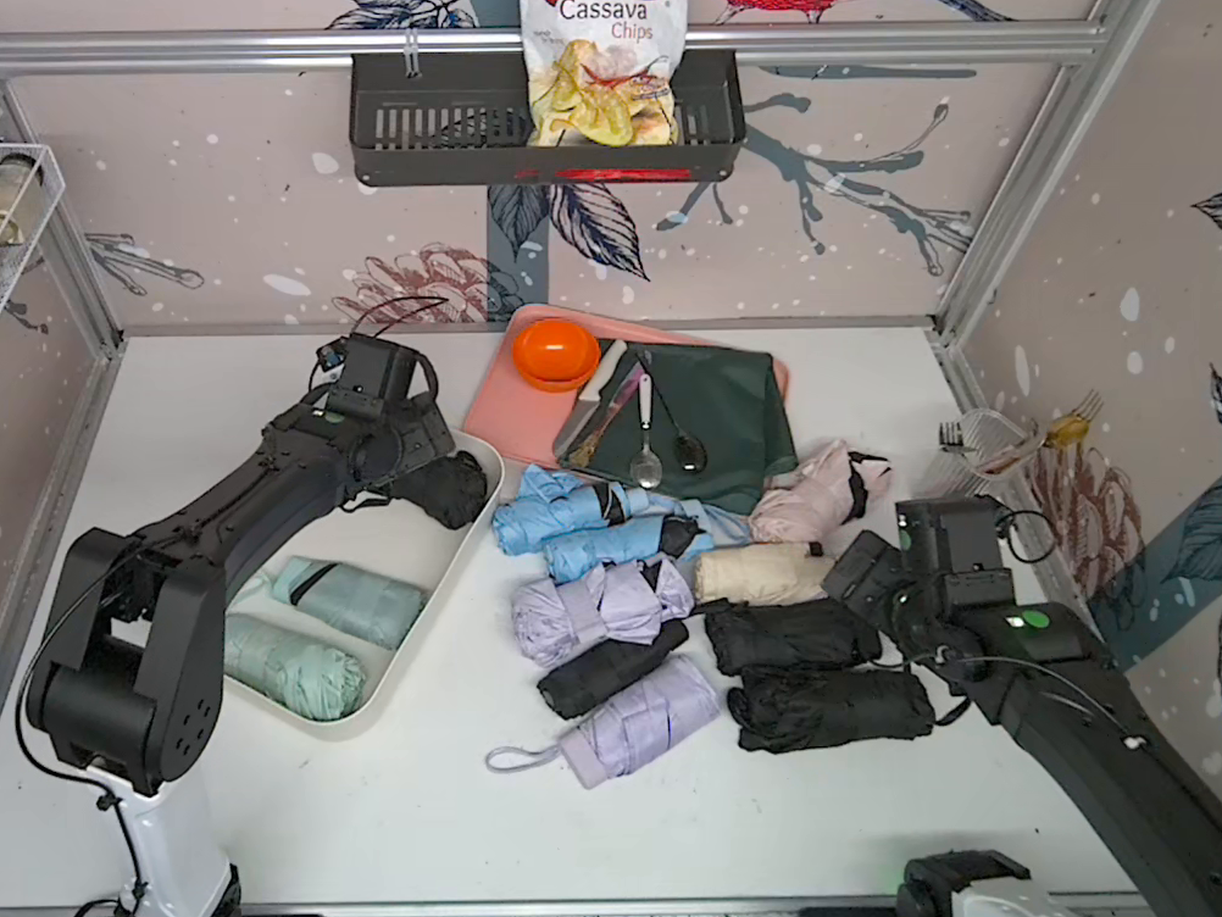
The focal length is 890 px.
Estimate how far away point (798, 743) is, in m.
0.842
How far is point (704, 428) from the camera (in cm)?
110.1
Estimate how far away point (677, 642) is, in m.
0.901
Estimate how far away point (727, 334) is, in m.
1.227
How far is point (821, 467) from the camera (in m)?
1.011
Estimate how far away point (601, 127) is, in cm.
87.1
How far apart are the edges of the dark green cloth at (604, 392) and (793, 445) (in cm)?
24.0
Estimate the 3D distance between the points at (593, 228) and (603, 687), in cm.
60.3
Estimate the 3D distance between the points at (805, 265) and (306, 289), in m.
0.693
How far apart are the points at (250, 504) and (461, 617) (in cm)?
43.3
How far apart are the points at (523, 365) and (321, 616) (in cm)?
39.8
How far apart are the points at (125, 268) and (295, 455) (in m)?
0.698
